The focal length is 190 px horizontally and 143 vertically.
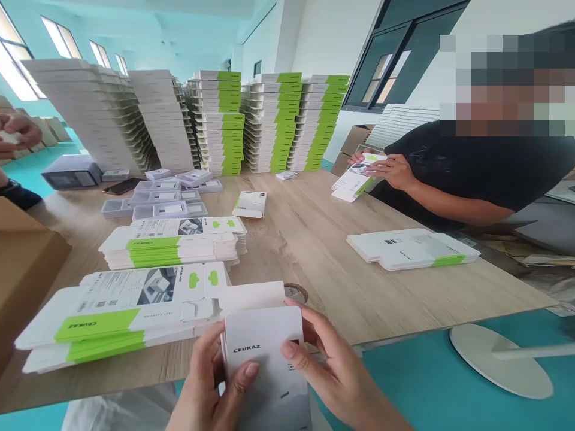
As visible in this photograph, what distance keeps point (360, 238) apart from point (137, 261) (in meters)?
0.516

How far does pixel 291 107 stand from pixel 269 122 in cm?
10.1

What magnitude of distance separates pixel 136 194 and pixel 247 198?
0.356m

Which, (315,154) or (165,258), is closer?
(165,258)

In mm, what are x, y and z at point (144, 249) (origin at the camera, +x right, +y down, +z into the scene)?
(-248, 79, 278)

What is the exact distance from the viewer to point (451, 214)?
0.715 meters

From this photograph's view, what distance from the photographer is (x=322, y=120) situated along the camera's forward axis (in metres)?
0.814

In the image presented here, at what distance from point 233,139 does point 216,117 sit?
113 millimetres

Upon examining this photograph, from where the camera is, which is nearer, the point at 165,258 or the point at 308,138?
the point at 165,258

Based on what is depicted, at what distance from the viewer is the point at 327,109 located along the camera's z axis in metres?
0.786

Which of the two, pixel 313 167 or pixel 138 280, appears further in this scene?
pixel 313 167

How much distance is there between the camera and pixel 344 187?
29.70 inches

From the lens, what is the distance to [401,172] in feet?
2.185

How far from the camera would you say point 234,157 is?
29.75 inches

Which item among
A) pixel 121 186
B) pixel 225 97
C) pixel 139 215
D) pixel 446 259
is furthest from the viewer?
pixel 121 186

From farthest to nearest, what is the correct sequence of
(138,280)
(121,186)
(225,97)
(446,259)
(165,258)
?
(121,186) → (225,97) → (446,259) → (165,258) → (138,280)

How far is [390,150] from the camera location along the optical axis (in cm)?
98.3

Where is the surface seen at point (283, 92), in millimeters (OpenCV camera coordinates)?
(-16, -589, 672)

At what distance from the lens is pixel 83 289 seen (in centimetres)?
21.9

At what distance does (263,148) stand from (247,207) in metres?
0.446

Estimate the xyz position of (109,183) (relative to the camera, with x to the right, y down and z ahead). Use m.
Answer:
(-0.702, -0.171, 0.591)

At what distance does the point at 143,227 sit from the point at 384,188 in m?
0.981

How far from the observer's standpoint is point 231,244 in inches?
13.15
